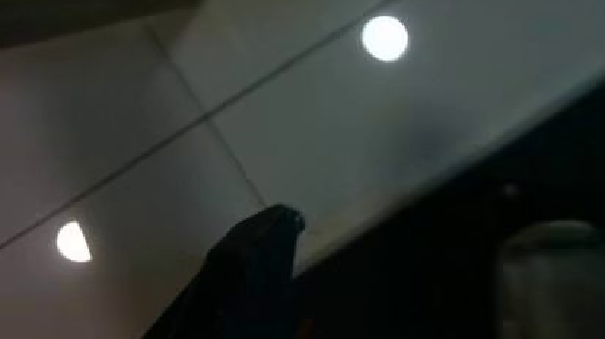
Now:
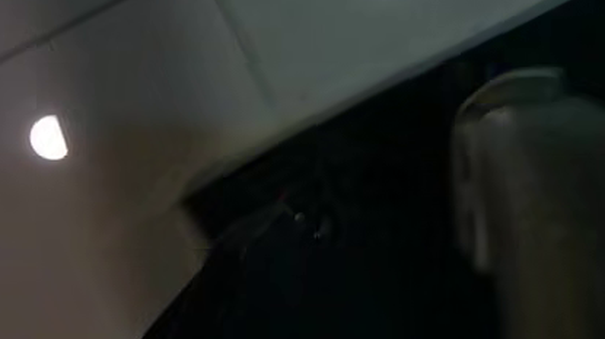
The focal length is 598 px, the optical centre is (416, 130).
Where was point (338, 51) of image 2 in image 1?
[342, 185]
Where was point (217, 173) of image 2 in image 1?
hidden
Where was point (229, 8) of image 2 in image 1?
[237, 157]
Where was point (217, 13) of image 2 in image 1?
[227, 163]
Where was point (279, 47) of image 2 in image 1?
[286, 188]
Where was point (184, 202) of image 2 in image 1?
hidden
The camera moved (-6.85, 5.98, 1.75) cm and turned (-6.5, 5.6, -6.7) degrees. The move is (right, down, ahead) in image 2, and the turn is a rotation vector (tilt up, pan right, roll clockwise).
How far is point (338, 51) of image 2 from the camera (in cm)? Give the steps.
Same point in image 1: (342, 185)
Lens distortion: small
Without the rotation = (342, 185) rotated by (6.5, -5.6, 6.7) degrees = (280, 105)
Shift in x = 280 - 338 = -58 px
Pixels from centre = 280 - 416 = -136 px
Depth = (focal length × move right - pixels from centre × move ahead) / shift = (598 × (-6.85) - (-136) × 1.75) / (-58) = (-4096.3 - (-238)) / (-58) = -3858.3 / (-58) = 66.5 cm
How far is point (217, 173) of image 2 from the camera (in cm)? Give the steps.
Same point in image 1: hidden, so can't triangulate
Depth ≈ 67.1 cm
